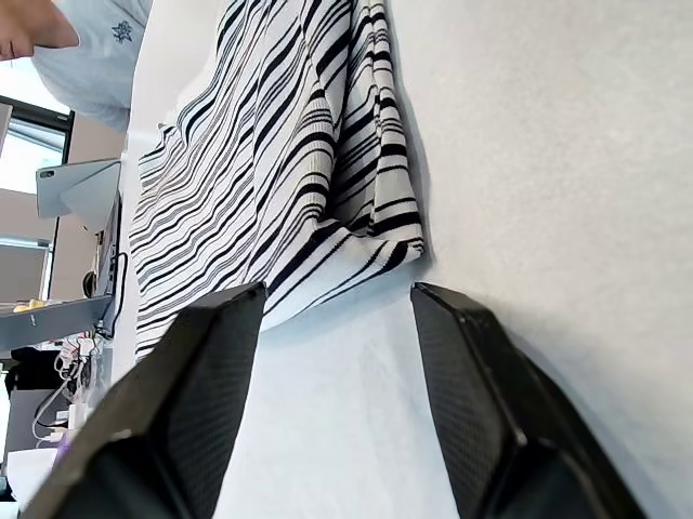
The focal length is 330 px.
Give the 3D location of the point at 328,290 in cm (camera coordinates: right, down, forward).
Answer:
(-0.8, 0.5, 12.3)

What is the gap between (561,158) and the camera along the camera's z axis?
8.3cm

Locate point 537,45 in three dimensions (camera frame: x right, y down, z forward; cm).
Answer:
(5.3, -6.5, 9.1)

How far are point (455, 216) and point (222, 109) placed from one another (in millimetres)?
236

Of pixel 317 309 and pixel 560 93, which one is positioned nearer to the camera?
pixel 560 93

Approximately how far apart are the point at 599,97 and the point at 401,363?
90mm

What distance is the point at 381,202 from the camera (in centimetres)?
11.4

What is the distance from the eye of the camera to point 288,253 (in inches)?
4.91

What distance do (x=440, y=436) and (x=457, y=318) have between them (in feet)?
0.107

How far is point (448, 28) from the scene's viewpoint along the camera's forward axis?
0.115 m

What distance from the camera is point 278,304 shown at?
5.33 inches

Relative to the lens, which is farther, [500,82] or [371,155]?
[371,155]

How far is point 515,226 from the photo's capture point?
0.292 feet

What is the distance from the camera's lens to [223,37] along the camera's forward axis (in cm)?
26.7

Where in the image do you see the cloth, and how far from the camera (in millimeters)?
(315, 184), 127 millimeters

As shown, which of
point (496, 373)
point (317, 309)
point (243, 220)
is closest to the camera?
point (496, 373)

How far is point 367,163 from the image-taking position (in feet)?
0.429

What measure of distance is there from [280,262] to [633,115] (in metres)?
0.111
